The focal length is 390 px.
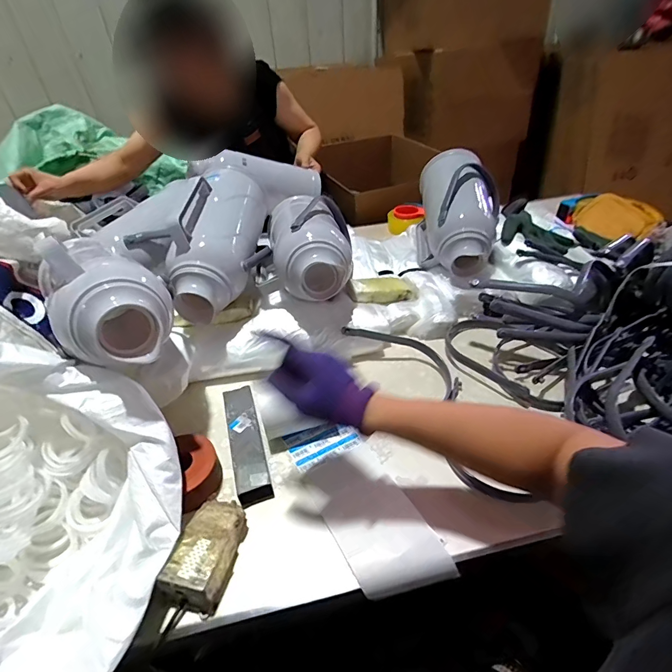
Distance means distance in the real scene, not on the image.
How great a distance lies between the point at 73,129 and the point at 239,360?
5.294 ft

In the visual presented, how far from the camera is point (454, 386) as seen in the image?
0.672 metres

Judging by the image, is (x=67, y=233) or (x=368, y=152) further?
(x=368, y=152)

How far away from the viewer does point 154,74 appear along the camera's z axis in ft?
3.433

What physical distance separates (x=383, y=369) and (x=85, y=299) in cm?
47.9

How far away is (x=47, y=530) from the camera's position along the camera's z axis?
480mm

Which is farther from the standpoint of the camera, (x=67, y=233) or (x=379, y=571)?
(x=67, y=233)

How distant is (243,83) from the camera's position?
103.0 cm

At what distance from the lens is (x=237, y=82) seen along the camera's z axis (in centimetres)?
104.0

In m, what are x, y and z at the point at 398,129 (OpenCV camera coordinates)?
(0.322, -1.072, 2.024)

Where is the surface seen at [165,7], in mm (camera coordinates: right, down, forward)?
(-418, -803, 953)

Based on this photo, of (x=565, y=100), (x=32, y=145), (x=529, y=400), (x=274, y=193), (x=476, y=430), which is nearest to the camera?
(x=476, y=430)

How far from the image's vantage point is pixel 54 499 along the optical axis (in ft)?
1.669

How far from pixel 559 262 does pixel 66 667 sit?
974mm

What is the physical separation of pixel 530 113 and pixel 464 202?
6.446 ft

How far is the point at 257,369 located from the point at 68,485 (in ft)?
1.038

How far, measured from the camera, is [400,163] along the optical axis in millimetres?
1705

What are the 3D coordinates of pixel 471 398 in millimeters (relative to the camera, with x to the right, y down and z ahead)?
(232, 107, 667)

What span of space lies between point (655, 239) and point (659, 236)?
1.0 cm

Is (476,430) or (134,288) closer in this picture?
(476,430)

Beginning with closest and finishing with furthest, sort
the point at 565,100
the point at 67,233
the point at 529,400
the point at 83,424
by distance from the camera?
the point at 83,424 < the point at 529,400 < the point at 67,233 < the point at 565,100

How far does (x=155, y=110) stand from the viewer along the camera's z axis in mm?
1116

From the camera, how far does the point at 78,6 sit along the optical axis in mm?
1953
